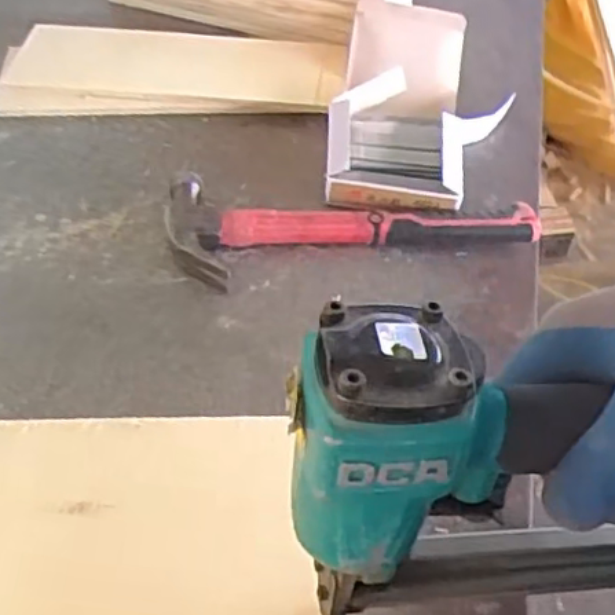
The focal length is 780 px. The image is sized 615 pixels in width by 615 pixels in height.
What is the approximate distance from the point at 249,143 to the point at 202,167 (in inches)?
2.43

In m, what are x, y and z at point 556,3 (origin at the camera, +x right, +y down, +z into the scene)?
(0.523, -0.638, 1.611)

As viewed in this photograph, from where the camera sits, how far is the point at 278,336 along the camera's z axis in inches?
24.42

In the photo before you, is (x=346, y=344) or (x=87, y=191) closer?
(x=346, y=344)

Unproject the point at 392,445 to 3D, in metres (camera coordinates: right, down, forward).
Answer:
(0.028, 0.045, 0.256)

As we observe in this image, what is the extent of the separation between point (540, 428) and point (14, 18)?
86.7cm

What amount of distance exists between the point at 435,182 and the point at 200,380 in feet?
0.954

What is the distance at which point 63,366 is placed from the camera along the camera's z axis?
1.975 ft

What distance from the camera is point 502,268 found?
2.242 ft

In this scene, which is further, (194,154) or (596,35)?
(596,35)

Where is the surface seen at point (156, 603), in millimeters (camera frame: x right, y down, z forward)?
(-72, 141, 376)

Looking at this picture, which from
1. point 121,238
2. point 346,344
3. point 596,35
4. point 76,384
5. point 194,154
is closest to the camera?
point 346,344

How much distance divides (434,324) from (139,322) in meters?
0.393

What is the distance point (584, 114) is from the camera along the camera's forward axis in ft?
5.576

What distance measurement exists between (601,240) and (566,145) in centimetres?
35.0

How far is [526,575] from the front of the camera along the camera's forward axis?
349mm

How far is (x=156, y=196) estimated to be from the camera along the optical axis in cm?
72.5

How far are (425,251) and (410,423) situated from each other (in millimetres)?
446

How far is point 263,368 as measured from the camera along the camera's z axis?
600 mm

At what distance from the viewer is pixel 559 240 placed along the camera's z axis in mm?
1731

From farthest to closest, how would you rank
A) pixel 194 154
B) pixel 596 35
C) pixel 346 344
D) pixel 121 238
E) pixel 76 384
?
pixel 596 35 > pixel 194 154 > pixel 121 238 > pixel 76 384 > pixel 346 344

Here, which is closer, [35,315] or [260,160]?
[35,315]

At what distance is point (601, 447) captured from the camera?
27.3 cm
